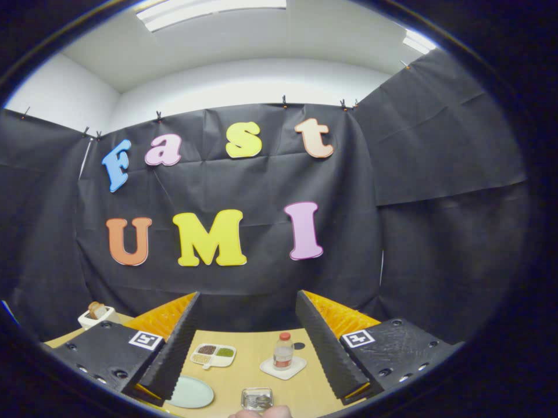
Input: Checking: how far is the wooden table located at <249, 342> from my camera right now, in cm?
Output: About 57.0 centimetres.
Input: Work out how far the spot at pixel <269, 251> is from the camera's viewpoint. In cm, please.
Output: Somewhere near 82.9 centimetres.
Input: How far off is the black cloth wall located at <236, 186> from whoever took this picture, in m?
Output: That's 0.856 metres.
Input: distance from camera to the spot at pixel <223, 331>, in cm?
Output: It's about 72.4 centimetres away.
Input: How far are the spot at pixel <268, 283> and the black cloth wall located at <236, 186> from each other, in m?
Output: About 0.542 metres apart.
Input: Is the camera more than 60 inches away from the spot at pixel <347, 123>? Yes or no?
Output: no
